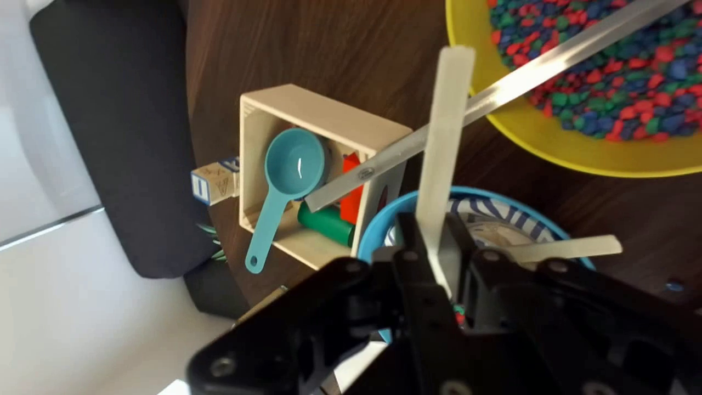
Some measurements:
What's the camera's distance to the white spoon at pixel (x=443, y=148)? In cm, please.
14.4

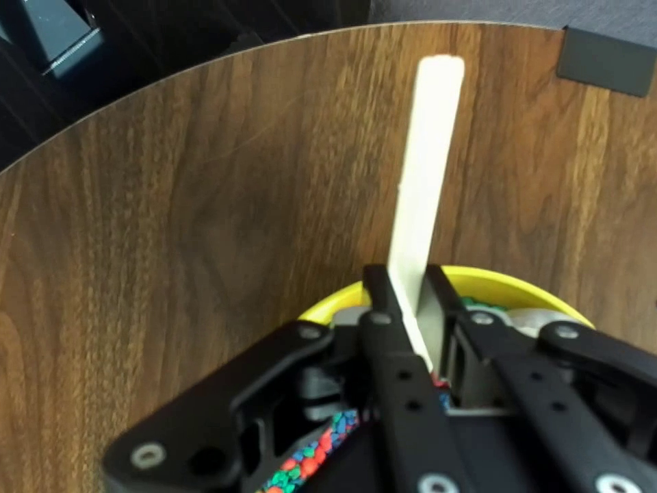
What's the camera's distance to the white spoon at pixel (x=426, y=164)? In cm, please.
14.1

